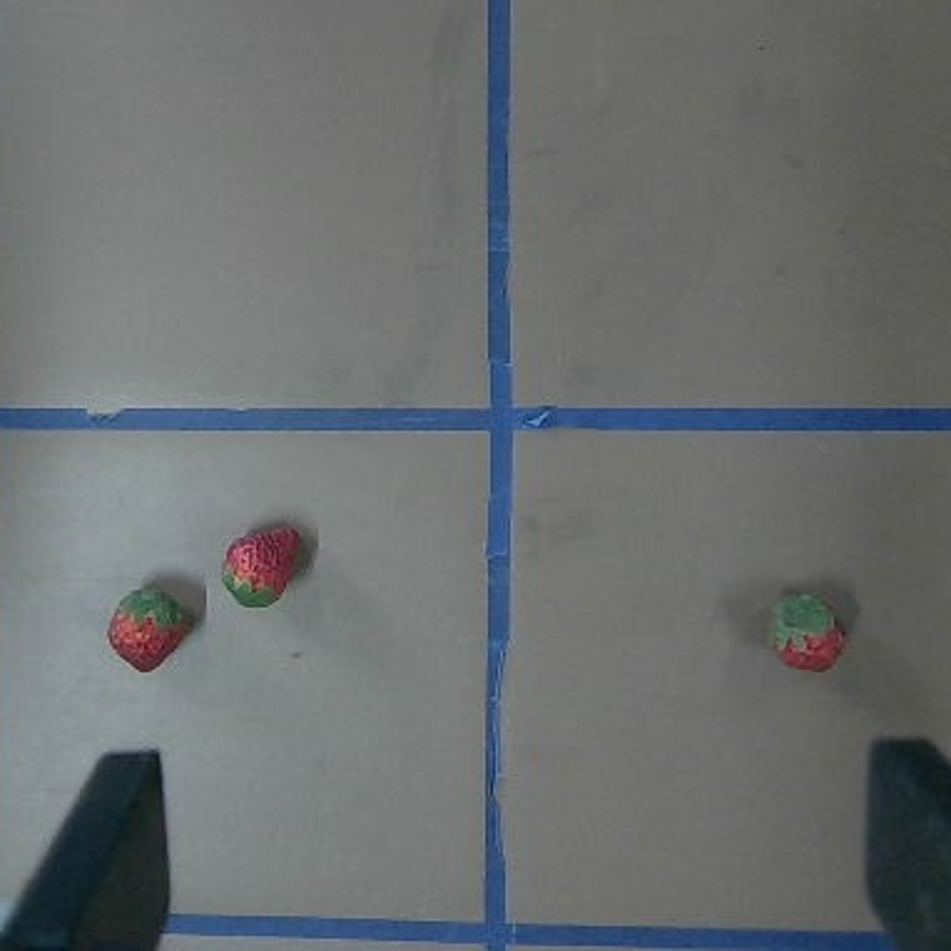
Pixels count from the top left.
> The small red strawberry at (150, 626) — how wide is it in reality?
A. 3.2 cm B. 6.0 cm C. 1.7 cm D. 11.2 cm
A. 3.2 cm
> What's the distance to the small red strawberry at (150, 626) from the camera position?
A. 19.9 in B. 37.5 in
A. 19.9 in
